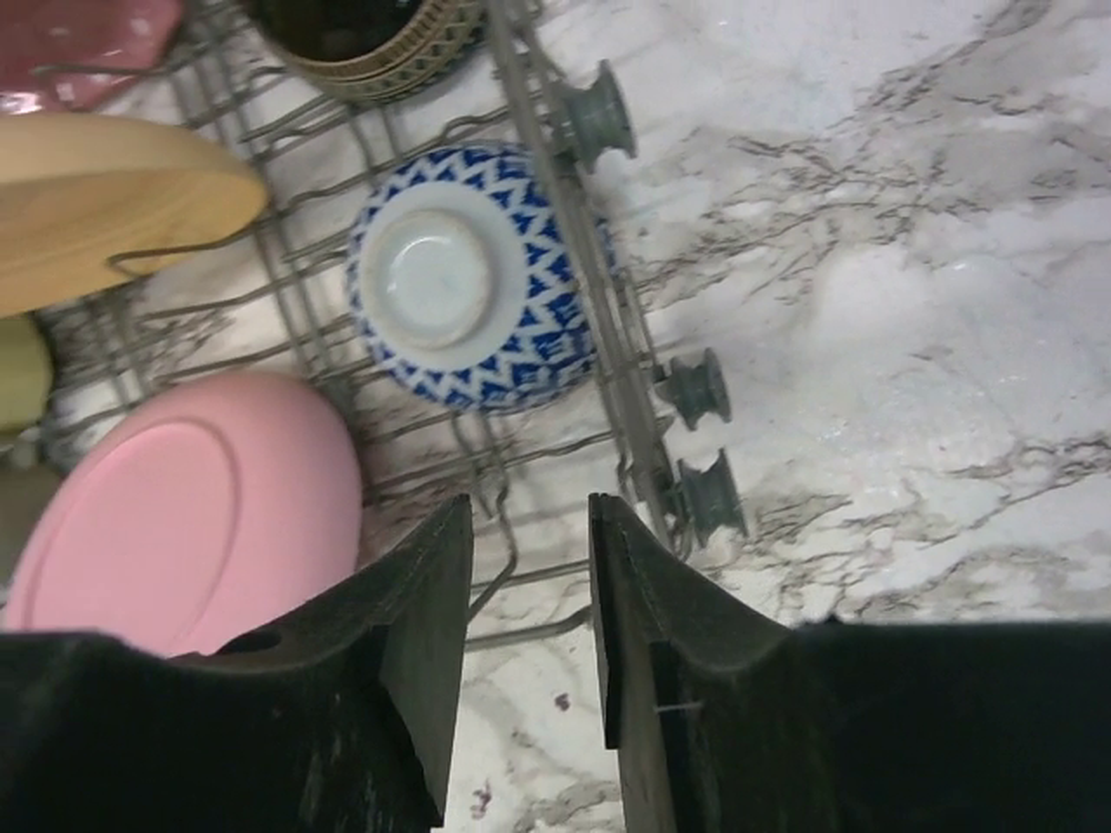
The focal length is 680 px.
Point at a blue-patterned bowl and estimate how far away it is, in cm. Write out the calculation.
Location: (460, 282)
Edge pixels: (418, 158), (502, 411)
Span in pixels = sqrt((502 - 418)^2 + (411 - 158)^2) = 267 px
Physical span ≈ 10.2 cm
Depth = focal length * physical span / span in pixels = 680 * 10.2 / 267 = 26.0 cm
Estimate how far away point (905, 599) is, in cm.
28.8
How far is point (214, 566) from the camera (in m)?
0.26
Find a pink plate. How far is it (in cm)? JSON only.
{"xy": [210, 516], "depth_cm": 27.3}
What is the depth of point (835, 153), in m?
0.26
